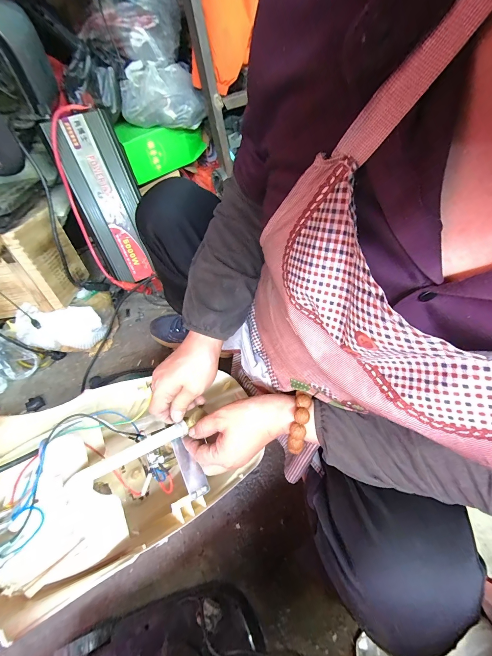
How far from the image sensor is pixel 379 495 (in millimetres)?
280

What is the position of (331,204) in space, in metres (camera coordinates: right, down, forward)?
(0.058, -0.084, 0.185)

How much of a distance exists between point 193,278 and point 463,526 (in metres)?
0.406

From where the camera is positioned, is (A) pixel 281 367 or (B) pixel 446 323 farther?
(A) pixel 281 367

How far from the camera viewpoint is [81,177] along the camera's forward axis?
724mm

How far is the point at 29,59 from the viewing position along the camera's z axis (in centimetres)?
70.6

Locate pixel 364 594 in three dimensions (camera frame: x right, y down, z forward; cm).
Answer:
(10.3, 23.3, 23.7)

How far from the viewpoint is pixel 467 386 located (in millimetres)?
169

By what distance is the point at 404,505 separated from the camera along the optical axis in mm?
267

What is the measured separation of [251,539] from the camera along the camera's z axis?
24.55 inches

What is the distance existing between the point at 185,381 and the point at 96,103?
86.5 centimetres

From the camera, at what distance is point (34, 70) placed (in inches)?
28.93

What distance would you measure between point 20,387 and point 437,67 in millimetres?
1044

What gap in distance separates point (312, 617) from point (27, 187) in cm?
116.6

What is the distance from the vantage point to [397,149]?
149 mm

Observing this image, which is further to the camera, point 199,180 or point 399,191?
point 199,180

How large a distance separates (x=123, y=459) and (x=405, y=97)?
420 millimetres

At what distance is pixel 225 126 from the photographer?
0.852 meters

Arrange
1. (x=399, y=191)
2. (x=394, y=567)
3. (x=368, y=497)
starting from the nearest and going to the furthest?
(x=399, y=191)
(x=394, y=567)
(x=368, y=497)

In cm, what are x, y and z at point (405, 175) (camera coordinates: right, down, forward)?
(8.8, -8.4, 15.0)

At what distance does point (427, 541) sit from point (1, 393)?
1.011 meters

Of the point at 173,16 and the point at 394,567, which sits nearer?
the point at 394,567

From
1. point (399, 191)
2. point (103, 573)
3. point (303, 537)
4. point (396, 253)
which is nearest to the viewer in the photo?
point (399, 191)
